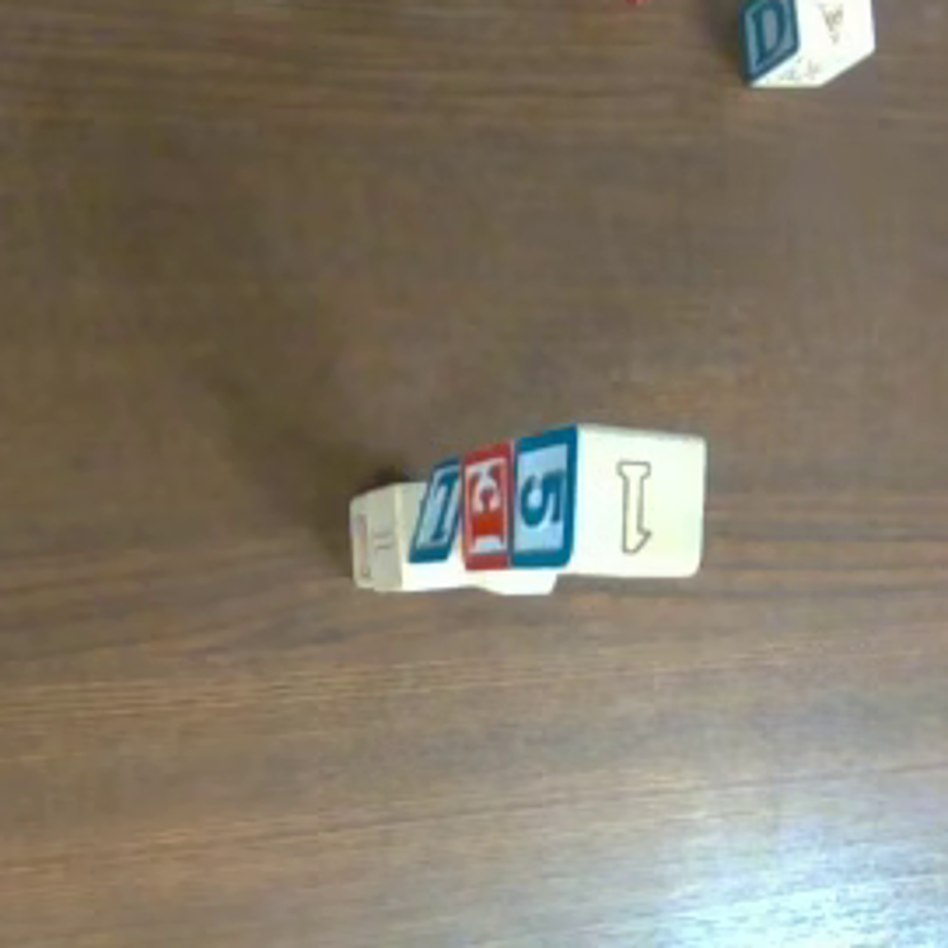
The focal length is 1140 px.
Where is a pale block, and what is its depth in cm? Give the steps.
Pixel: (802, 54)
Opposite edges: (743, 38), (872, 38)
Size in pixels = 872 − 743 = 129 px
Actual size ≈ 4.3 cm
Depth = focal length × actual size ÷ size in pixels = 1140 × 4.3 ÷ 129 = 38.0 cm
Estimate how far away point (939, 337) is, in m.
0.44
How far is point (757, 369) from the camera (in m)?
0.42
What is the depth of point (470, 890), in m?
0.39
